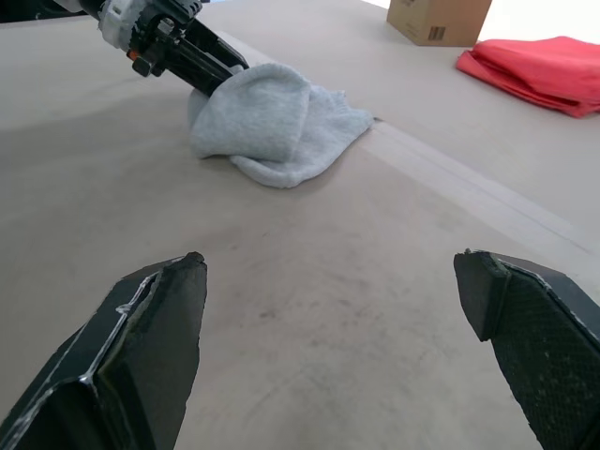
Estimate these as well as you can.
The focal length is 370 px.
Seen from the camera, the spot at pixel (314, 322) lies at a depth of 18.3cm.
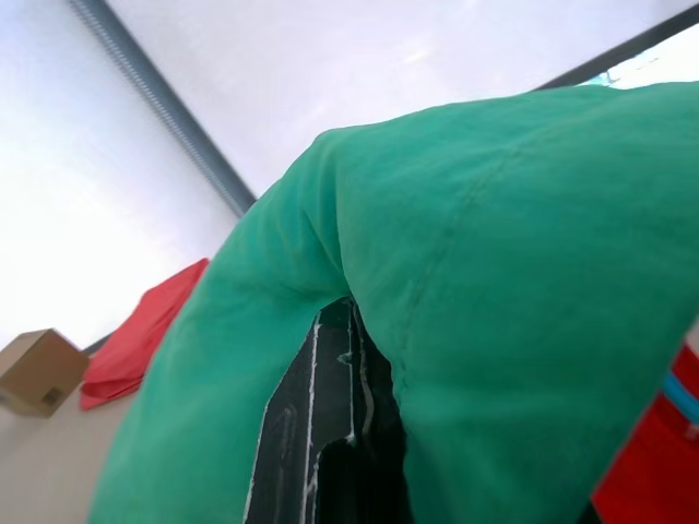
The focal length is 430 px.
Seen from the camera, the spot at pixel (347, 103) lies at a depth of 75.7cm.
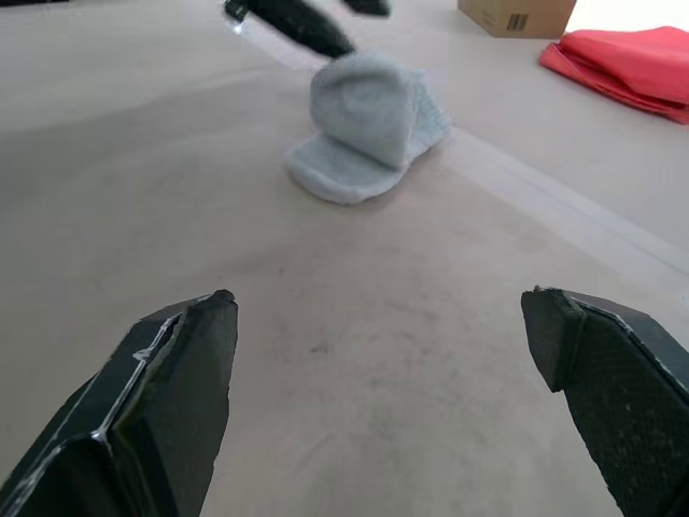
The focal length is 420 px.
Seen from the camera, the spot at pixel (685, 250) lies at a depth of 24.7cm.
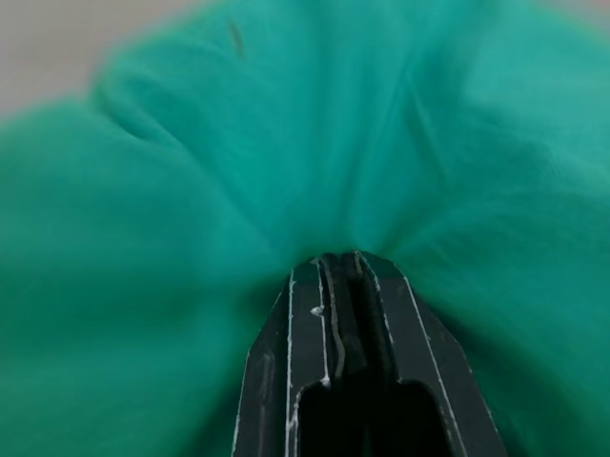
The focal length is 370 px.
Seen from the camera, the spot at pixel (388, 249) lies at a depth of 9.5cm.
